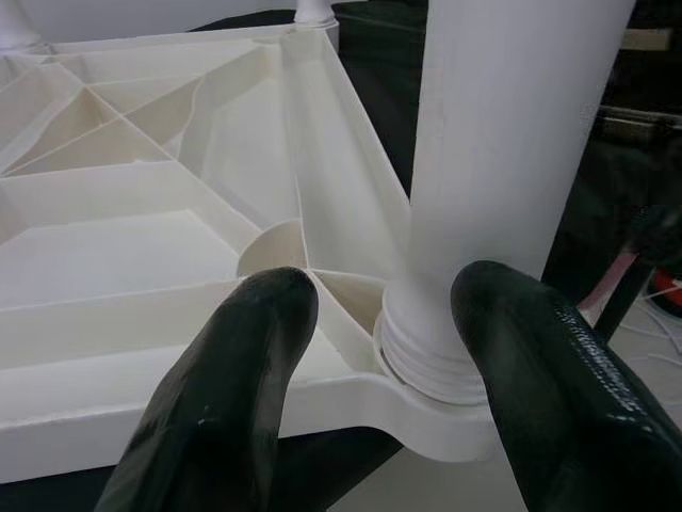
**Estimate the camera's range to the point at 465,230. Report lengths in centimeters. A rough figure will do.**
Depth: 10 centimeters.

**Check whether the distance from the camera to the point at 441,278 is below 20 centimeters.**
Yes.

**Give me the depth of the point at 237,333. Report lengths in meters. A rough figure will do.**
About 0.07 meters from the camera.

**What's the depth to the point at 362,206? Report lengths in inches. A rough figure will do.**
The point at 362,206 sits about 8 inches away.

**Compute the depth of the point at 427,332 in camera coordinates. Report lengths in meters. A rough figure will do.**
The point at 427,332 sits about 0.12 meters away.

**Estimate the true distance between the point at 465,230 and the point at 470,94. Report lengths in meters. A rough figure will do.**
They're about 0.03 meters apart.

